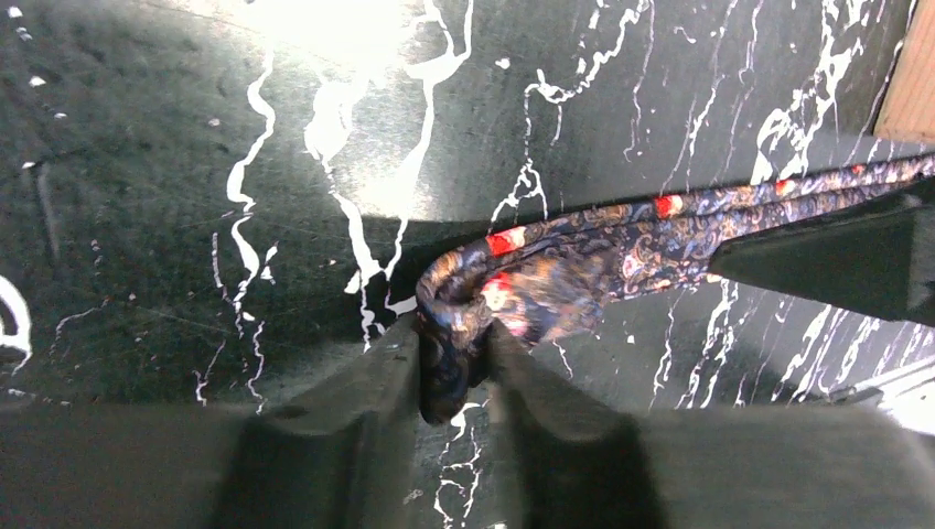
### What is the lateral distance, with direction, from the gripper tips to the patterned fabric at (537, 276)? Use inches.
Right by 1.1 in.

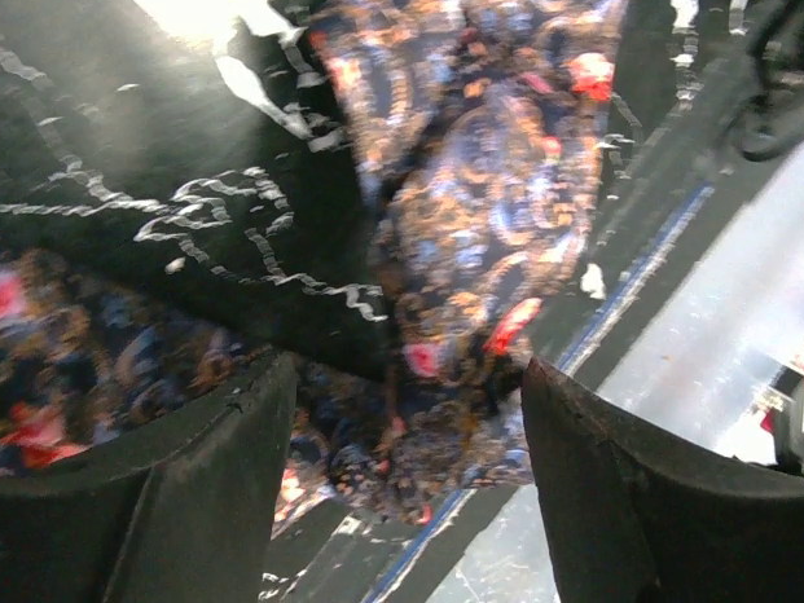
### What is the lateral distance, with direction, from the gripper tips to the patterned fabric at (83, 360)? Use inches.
Left by 2.6 in.

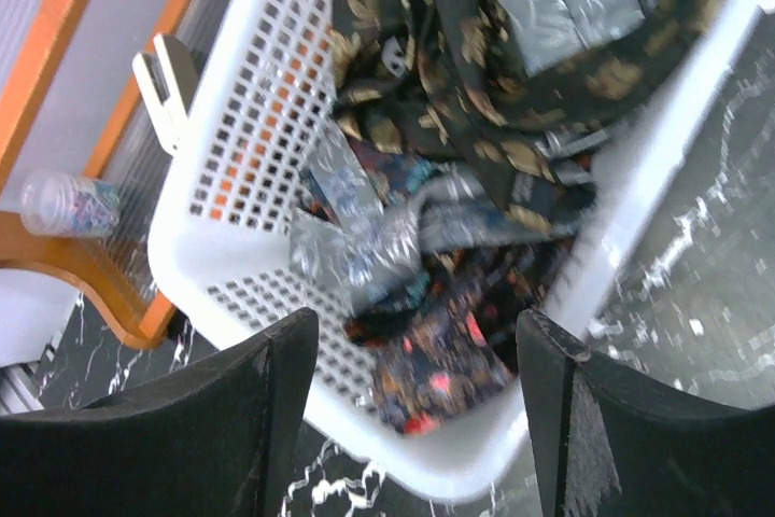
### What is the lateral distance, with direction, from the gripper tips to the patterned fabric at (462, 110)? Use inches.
Right by 0.9 in.

